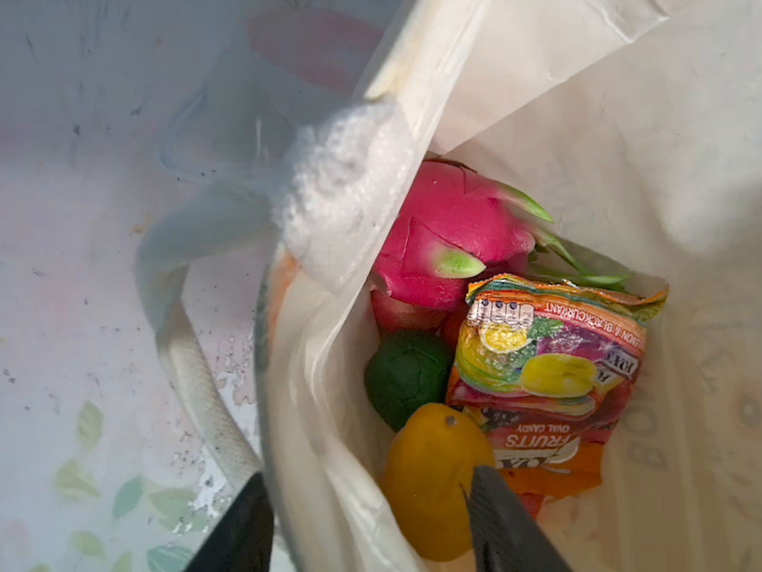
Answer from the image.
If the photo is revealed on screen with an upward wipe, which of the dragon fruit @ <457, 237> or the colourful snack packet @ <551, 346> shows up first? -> The colourful snack packet.
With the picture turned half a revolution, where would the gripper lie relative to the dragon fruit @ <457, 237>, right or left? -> Right.
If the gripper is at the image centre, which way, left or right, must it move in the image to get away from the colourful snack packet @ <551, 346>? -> Left.
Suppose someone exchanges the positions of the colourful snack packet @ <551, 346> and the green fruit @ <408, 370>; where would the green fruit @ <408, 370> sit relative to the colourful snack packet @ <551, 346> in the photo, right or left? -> Right.
